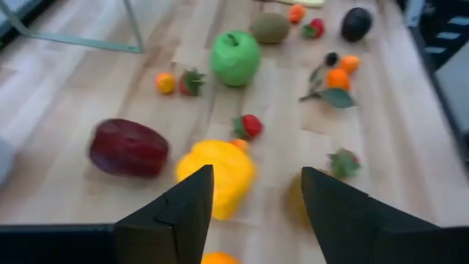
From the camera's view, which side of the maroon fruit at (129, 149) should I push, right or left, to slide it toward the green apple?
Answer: Left
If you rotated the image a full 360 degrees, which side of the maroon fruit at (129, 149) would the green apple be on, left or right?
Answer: Right
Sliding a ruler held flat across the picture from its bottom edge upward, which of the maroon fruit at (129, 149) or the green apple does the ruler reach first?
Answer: The maroon fruit
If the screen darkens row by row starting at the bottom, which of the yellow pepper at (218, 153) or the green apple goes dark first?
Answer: The yellow pepper
